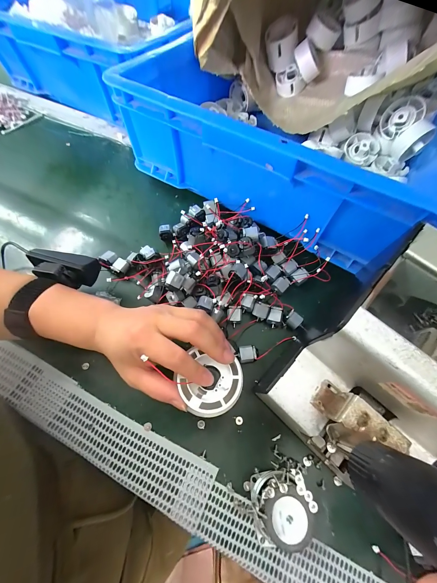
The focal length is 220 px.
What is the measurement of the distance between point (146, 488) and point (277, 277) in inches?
10.97

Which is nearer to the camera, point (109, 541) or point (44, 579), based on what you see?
point (44, 579)

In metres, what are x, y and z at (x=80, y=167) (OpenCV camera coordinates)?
(-0.250, -0.226, 0.407)

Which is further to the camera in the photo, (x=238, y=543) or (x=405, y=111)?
(x=405, y=111)

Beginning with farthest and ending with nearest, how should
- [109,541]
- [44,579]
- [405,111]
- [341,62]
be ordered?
[341,62], [405,111], [109,541], [44,579]

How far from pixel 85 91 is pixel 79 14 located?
143 millimetres

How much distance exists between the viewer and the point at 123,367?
0.634ft

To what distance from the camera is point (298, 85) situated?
40.5 cm

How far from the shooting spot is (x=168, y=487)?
0.224 m

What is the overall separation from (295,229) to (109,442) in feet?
1.095

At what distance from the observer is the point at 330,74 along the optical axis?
15.49 inches

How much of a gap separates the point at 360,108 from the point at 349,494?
20.57 inches

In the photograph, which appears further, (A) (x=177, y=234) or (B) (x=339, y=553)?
(A) (x=177, y=234)

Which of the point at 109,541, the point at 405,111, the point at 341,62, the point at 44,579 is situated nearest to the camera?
the point at 44,579

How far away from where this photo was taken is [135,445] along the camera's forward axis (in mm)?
239

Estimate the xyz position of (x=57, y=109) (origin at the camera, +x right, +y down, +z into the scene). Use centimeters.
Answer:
(-33.6, -38.0, 46.6)

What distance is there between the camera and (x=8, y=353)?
0.890ft

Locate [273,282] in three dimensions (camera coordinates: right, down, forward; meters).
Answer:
(0.075, -0.013, 0.308)

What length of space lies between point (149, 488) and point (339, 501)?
0.191 metres

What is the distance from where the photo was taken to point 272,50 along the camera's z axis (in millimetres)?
378

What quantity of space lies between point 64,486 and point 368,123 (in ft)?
2.067

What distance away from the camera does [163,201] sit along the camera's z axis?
374mm

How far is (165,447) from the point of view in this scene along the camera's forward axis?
24.0cm
